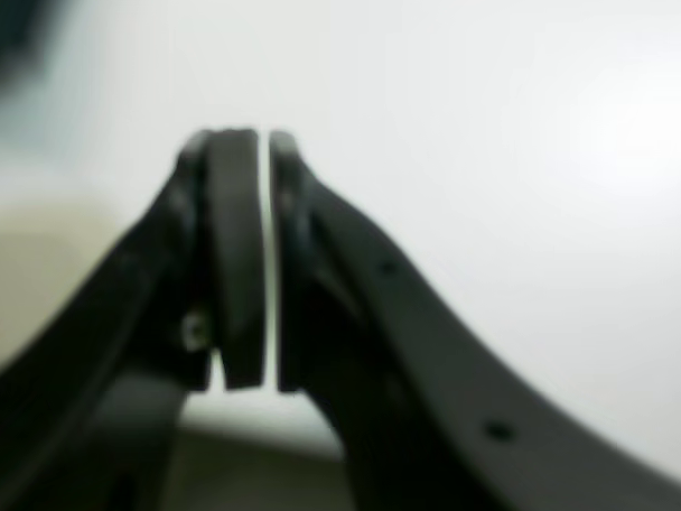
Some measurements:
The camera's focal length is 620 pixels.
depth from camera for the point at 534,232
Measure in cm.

16.3 cm

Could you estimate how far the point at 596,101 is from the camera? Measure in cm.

16.6 cm

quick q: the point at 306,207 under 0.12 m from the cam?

Yes

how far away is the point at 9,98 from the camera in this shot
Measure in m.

0.140 m

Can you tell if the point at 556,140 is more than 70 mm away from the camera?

Yes

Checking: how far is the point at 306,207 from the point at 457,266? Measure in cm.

7.6 cm

